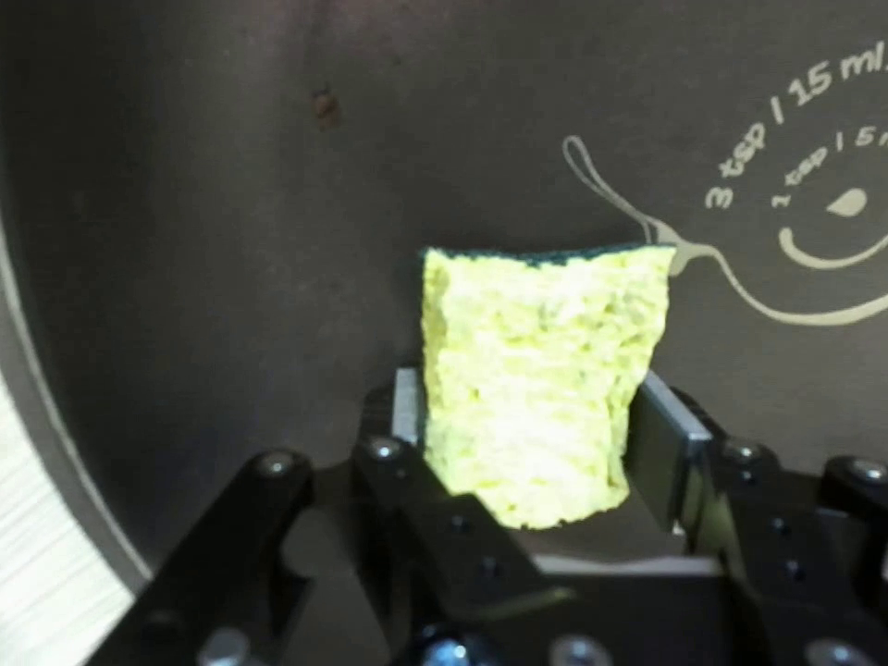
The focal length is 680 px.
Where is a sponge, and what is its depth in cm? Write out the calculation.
Position in the image: (542, 322)
Edge pixels: (547, 255), (553, 526)
Span in the image = sqrt((553 - 547)**2 + (526 - 255)**2) = 271 px
Actual span ~ 6.2 cm
Depth = focal length * actual span / span in the image = 680 * 6.2 / 271 = 15.6 cm
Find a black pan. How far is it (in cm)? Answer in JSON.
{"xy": [217, 155], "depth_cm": 14.0}
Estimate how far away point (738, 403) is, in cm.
17.4
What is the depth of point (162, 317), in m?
0.142
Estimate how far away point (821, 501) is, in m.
0.119
